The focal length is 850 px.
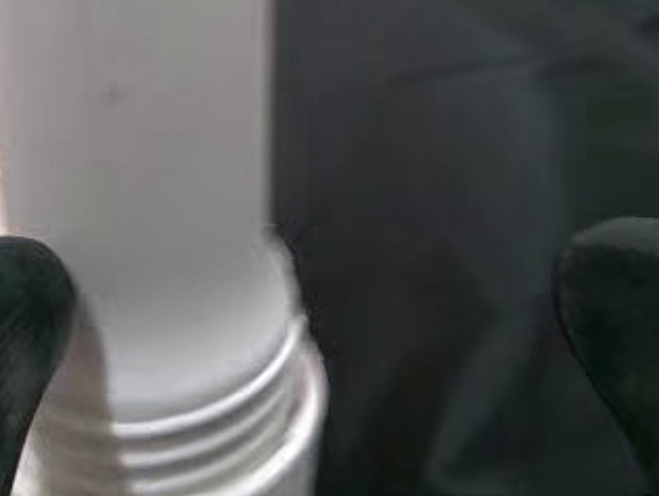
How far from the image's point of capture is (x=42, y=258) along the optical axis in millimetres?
87

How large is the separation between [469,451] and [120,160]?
11.3cm

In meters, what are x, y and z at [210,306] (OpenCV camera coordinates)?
(-0.016, 0.008, 0.112)

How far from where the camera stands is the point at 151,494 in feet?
0.387

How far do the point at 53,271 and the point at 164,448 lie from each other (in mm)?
37

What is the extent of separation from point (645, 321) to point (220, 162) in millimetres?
50

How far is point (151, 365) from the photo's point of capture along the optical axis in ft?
0.361

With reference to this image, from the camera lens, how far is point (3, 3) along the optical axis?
88mm

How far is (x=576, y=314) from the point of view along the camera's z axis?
102mm

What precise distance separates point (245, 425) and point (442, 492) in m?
0.064

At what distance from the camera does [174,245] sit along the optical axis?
0.104 meters

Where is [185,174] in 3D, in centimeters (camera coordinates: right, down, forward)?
(-1.7, -0.9, 10.0)

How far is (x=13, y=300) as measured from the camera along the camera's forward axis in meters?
0.081

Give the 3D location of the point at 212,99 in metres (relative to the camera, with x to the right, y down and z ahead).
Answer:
(-0.014, -0.017, 0.097)

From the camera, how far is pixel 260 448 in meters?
0.126

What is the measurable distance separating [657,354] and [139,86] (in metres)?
0.060

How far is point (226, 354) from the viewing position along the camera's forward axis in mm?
116
